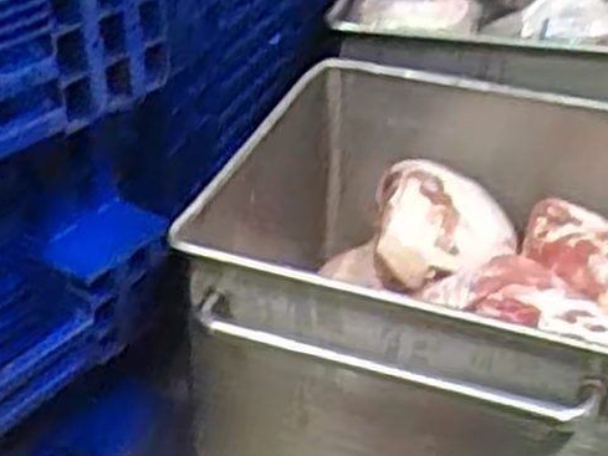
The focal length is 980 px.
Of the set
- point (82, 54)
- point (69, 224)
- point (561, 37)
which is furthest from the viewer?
point (561, 37)

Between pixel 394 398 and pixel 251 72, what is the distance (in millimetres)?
766

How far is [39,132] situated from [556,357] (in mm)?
669

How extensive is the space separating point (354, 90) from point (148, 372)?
57.3 centimetres

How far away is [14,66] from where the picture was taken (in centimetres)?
113.5

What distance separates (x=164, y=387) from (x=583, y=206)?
0.706 meters

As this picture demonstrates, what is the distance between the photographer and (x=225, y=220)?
170.9 cm

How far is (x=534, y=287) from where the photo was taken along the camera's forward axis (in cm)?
131.8

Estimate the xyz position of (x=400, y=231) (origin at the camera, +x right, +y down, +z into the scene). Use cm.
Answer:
(14.7, 0.6, 148.1)

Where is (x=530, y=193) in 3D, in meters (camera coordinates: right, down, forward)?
(0.356, -0.054, 1.534)

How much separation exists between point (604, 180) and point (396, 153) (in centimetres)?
34.8

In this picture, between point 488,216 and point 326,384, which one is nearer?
point 326,384

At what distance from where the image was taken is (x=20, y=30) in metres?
1.111

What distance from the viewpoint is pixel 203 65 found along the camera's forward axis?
5.526ft

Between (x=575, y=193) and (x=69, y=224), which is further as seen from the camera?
(x=575, y=193)

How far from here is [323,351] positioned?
3.709 ft

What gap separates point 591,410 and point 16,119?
0.742m

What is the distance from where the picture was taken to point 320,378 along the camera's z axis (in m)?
1.201

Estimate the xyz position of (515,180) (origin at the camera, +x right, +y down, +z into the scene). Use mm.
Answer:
(332, -74, 1534)

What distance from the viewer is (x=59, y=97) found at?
4.013 ft

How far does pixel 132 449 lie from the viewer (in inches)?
62.84

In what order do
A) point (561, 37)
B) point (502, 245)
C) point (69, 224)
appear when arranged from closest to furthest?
point (69, 224), point (502, 245), point (561, 37)
